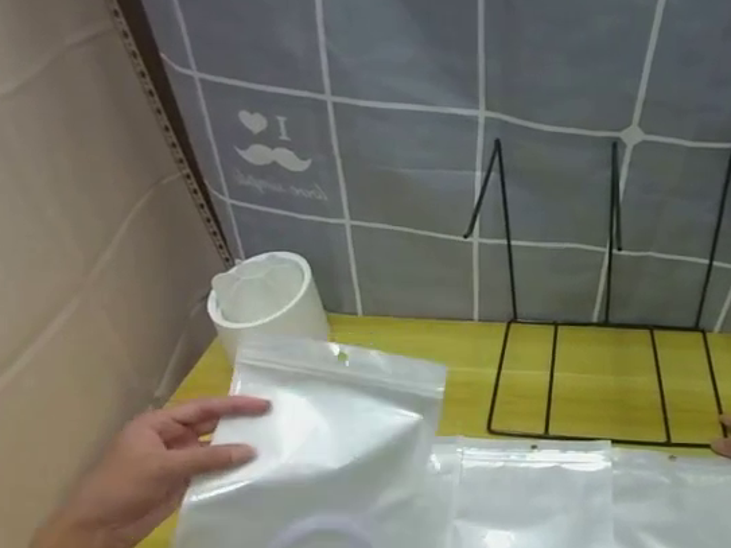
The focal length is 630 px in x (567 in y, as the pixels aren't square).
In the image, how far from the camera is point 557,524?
0.534m

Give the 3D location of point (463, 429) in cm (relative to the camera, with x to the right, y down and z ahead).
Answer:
(10.2, 18.5, 66.1)

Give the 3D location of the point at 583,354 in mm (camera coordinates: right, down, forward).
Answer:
(262, 109, 729)

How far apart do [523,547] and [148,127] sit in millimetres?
730

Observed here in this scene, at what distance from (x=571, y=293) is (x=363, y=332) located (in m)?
0.273

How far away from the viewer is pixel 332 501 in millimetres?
467

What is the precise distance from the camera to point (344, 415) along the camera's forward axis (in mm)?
468

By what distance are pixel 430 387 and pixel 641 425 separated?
301 millimetres

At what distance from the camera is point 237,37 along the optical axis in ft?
2.284

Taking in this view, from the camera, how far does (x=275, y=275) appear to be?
0.766 m

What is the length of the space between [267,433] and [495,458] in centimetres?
25.1

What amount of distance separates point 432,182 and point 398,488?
38.6 centimetres

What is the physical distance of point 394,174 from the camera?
2.382 feet

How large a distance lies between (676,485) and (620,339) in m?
0.246

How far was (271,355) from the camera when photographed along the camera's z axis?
0.488m

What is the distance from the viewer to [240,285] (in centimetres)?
75.5

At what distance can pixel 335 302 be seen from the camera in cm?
88.4

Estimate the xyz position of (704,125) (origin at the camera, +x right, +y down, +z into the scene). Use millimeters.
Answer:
(315, -159, 550)
